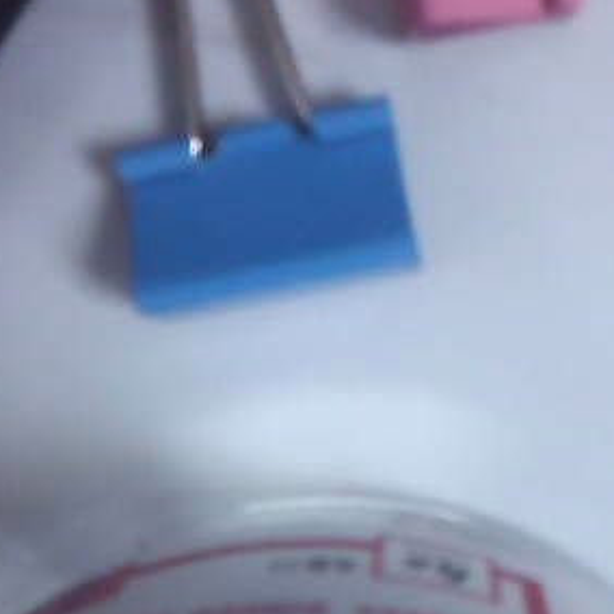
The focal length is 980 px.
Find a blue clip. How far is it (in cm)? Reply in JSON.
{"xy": [286, 206], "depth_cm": 8.6}
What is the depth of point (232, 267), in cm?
8.5
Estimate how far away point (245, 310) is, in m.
0.093
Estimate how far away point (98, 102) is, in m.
0.088
